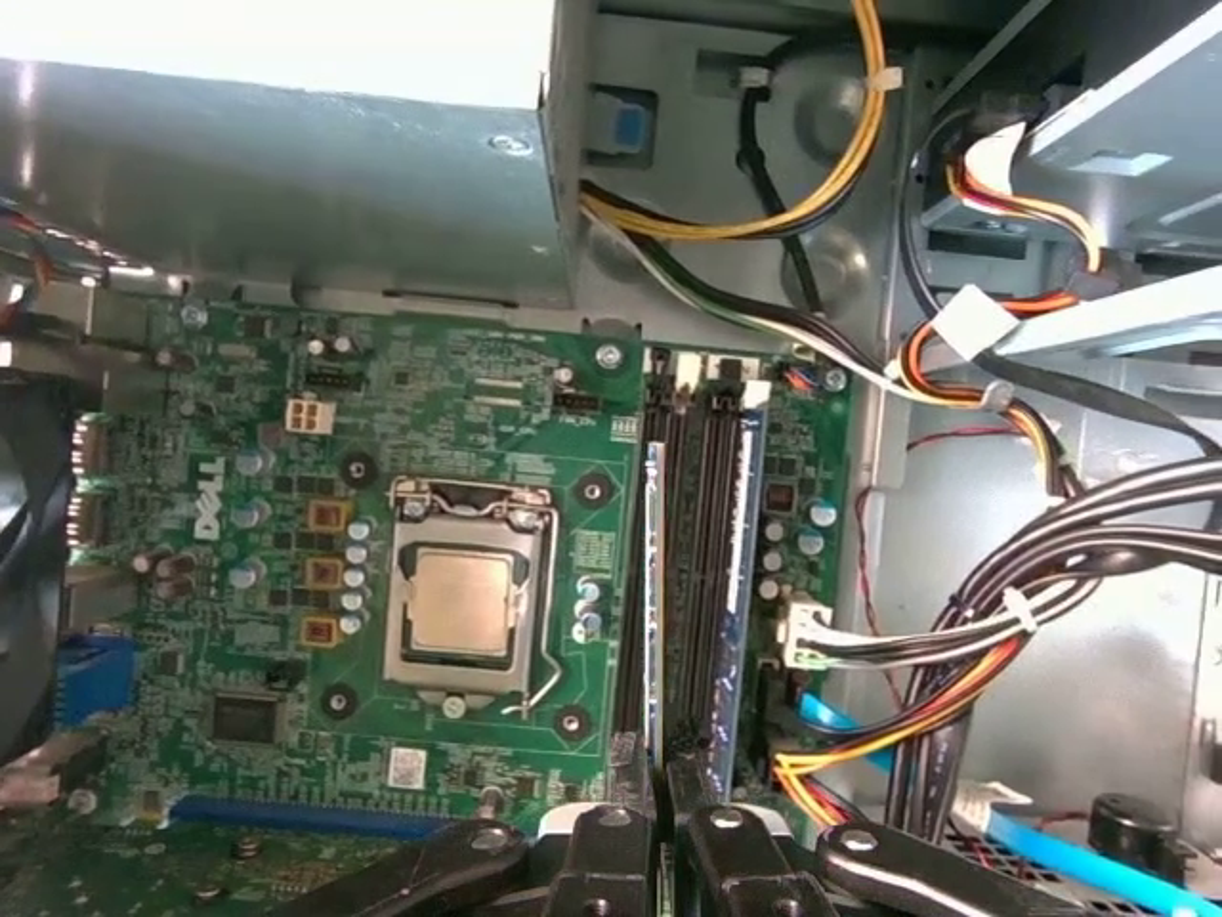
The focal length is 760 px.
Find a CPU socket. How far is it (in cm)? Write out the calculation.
Pixel: (472, 554)
Opposite edges: (464, 699), (476, 484)
Span in the image = sqrt((476 - 464)^2 + (699 - 484)^2) = 215 px
True span ≈ 6.9 cm
Distance from the camera = focal length * true span / span in the image = 760 * 6.9 / 215 = 24.4 cm
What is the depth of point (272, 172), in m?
0.14
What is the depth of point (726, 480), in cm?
23.6
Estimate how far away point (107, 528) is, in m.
0.24
